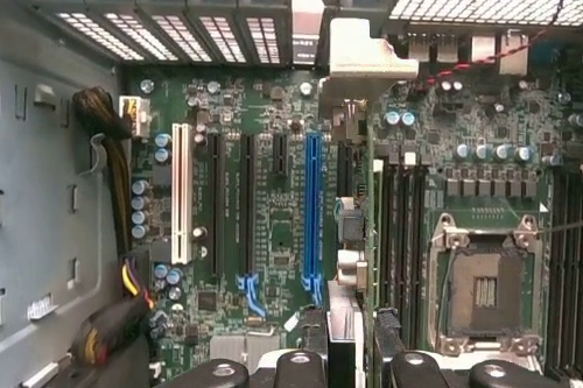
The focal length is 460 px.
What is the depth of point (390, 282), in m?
0.296
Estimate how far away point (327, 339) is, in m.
0.125
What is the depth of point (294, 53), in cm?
25.8
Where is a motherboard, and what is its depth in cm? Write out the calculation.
Location: (425, 214)
Edge pixels: (133, 225), (553, 200)
Size in pixels = √((553 − 133)² + (225 − 200)²) = 421 px
Physical size ≈ 27.2 cm
Distance = focal length × physical size / size in pixels = 460 × 27.2 / 421 = 29.7 cm
